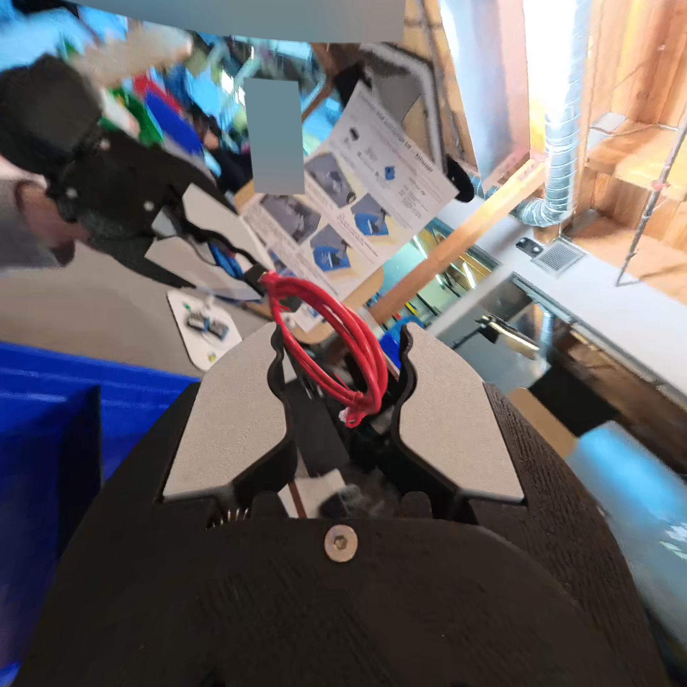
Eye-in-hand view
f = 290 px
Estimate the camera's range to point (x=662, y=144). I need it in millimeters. Approx. 2216 mm
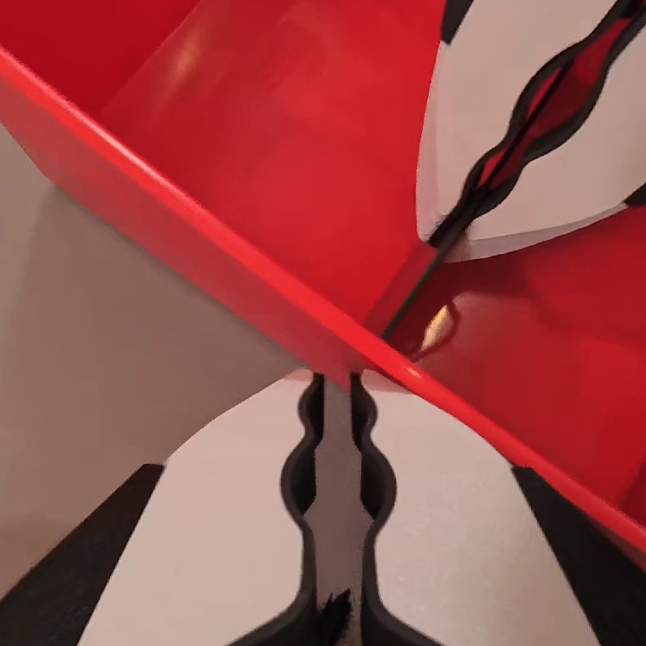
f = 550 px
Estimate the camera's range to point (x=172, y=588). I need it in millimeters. Approx. 69 mm
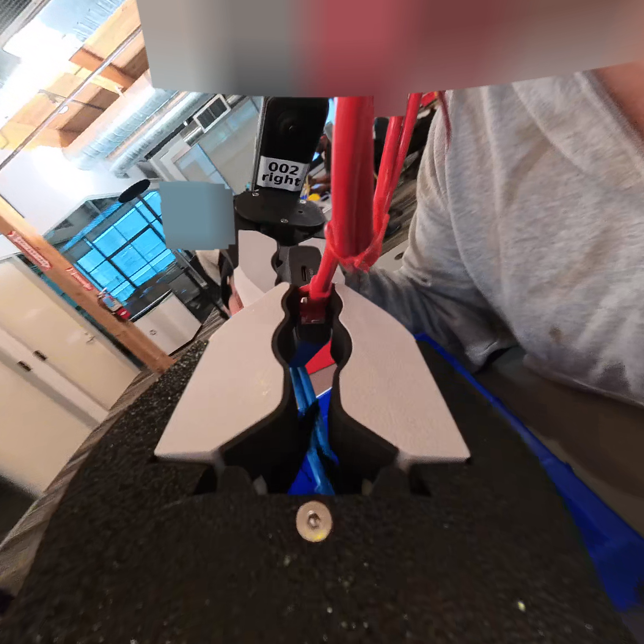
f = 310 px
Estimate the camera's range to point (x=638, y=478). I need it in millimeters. Approx. 236 mm
